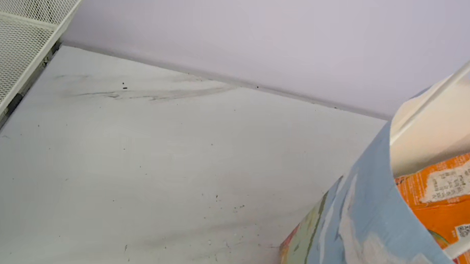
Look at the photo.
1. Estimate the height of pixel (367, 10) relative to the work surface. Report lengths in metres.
0.153 metres
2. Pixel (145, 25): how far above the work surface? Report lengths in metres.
0.048 metres
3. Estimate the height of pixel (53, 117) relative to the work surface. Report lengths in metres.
0.000 metres
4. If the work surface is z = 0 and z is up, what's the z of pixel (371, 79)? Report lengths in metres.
0.049 metres
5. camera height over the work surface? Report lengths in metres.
0.376 metres
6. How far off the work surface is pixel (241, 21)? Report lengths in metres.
0.092 metres
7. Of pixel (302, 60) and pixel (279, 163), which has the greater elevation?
pixel (302, 60)
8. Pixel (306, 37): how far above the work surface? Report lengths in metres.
0.093 metres
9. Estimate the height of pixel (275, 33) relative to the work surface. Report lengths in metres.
0.087 metres
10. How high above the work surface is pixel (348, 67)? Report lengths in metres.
0.059 metres
